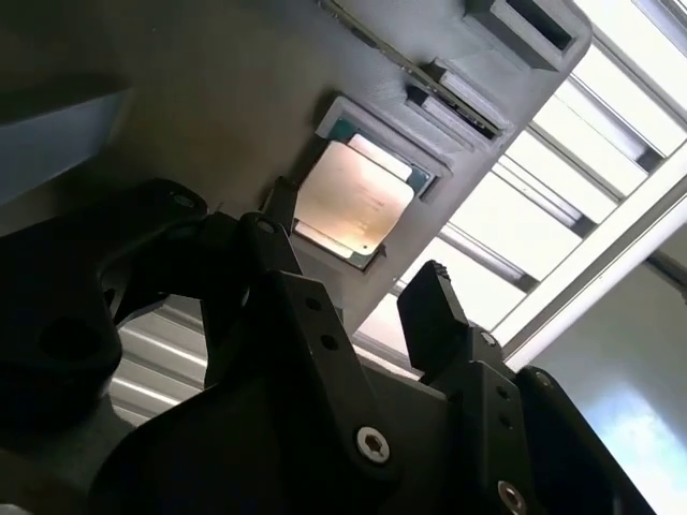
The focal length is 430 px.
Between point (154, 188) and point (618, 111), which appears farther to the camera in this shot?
point (618, 111)

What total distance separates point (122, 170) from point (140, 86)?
3.7cm

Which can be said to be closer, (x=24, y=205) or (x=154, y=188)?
(x=154, y=188)

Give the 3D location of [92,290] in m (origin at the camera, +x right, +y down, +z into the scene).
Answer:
(-0.041, 0.005, 0.069)

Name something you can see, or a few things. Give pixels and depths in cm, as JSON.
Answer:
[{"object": "cpu", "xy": [353, 200], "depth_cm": 17.6}]

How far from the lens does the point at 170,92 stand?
16.7cm

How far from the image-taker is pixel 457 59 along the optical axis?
0.539ft

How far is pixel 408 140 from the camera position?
178mm

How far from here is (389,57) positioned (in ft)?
0.533

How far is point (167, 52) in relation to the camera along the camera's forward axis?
160mm

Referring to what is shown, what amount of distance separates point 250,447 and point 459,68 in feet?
0.515

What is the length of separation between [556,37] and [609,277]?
0.136m

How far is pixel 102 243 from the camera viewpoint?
0.261ft

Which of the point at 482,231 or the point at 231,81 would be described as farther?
the point at 482,231

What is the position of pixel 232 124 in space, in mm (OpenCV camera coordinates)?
(-45, -54, 174)

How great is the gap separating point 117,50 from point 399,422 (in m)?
0.166

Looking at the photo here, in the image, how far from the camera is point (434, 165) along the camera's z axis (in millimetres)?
175

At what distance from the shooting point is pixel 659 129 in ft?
0.618
